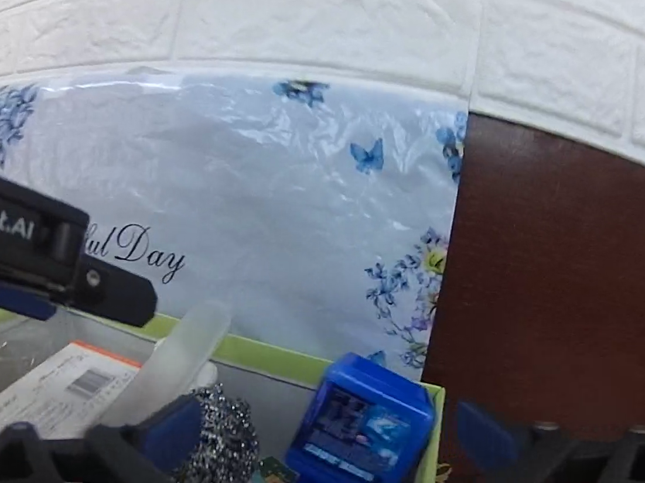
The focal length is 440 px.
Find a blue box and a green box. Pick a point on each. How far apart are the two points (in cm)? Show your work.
Blue box: at (374, 419), depth: about 17.9 cm
Green box: at (268, 352), depth: about 24.6 cm
Offset across the image: about 5.7 cm
Depth offset = 24.6 - 17.9 = 6.7 cm
Distance = sqrt(offset across the image^2 + depth offset^2) = sqrt(5.7^2 + 6.7^2) = 8.8 cm
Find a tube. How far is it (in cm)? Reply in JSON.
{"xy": [186, 355], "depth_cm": 22.8}
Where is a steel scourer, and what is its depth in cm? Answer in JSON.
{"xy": [218, 451], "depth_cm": 16.6}
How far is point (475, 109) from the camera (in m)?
0.223
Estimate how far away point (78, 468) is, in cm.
7.5
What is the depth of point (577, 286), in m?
0.210
